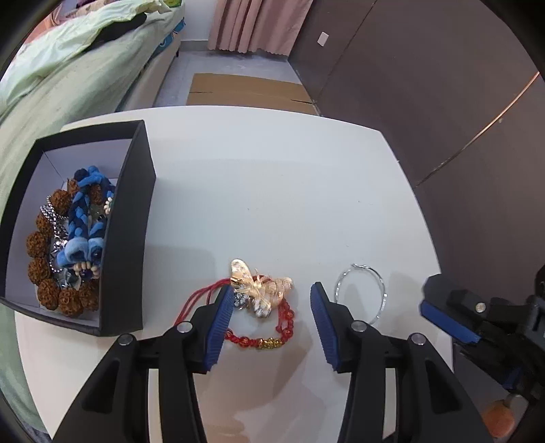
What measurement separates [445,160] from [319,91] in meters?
0.822

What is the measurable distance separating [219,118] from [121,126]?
115 millimetres

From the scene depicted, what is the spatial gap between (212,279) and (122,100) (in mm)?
522

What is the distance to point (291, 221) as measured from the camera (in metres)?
0.162

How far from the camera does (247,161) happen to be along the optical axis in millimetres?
173

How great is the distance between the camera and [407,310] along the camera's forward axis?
160 mm

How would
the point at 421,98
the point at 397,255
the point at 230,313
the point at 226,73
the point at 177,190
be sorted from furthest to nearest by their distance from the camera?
the point at 226,73, the point at 421,98, the point at 397,255, the point at 177,190, the point at 230,313

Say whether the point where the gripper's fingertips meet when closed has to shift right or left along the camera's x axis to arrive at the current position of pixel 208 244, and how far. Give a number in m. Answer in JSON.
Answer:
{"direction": "left", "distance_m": 0.043}

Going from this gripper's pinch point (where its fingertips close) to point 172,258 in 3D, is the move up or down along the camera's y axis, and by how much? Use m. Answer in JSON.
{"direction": "up", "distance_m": 0.018}

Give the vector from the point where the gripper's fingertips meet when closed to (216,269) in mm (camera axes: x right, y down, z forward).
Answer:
(-37, -11, 3)

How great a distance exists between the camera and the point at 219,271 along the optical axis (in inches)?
5.25

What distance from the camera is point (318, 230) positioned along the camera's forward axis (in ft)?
0.544

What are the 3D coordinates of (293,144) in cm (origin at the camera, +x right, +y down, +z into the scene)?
(2.1, -8.9, 19.7)

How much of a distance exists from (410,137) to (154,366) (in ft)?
2.489

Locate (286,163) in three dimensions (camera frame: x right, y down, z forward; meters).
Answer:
(0.013, -0.064, 0.184)

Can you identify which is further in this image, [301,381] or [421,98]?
[421,98]

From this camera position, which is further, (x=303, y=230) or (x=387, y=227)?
(x=387, y=227)

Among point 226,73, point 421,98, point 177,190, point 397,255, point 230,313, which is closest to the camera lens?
point 230,313

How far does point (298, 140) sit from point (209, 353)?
202 mm

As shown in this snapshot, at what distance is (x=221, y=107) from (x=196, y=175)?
0.322 ft

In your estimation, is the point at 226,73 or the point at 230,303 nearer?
the point at 230,303

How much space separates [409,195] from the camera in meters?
0.222

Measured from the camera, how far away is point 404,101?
0.493 metres

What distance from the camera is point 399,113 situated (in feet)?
1.732

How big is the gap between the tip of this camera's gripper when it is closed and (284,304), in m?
0.017

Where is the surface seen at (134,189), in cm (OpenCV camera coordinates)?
(-7.7, -2.4, 9.8)

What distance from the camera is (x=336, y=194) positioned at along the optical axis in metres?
0.187
